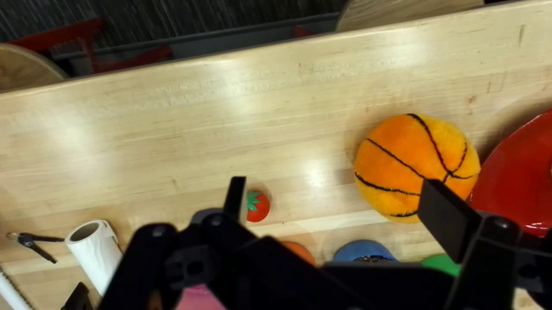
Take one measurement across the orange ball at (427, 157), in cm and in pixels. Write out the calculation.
Actual size ≈ 13.1 cm
Opposite edges: (359, 191), (467, 139)
Size in pixels = √((467 − 359)² + (191 − 139)²) = 120 px
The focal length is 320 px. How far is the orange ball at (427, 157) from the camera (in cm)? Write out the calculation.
Depth = focal length × actual size / size in pixels = 320 × 13.1 / 120 = 34.9 cm
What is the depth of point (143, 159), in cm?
44.7
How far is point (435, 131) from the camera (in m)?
0.341
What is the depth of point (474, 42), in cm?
38.5
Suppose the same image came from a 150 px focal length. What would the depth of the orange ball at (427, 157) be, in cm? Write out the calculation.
Depth = focal length × actual size / size in pixels = 150 × 13.1 / 120 = 16.4 cm
